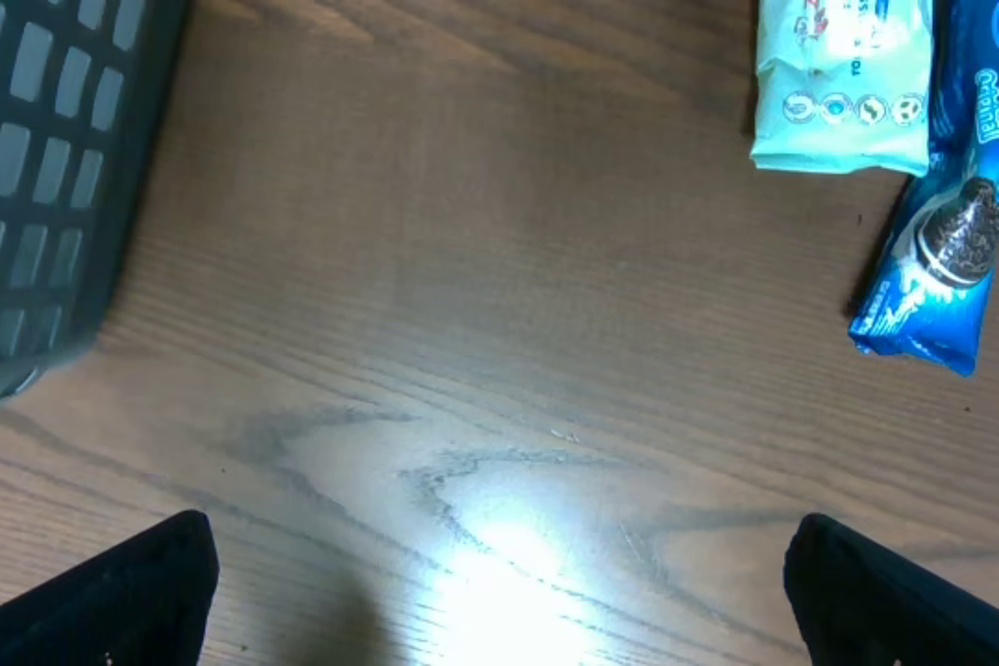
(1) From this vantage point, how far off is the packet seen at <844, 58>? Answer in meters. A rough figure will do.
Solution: 0.26 m
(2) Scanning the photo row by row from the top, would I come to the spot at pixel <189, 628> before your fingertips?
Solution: no
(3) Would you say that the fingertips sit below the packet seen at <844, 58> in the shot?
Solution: yes
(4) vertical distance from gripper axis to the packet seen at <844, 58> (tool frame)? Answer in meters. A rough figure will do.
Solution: 0.07 m up
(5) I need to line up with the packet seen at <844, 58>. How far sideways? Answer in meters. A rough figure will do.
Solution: 0.15 m to the right
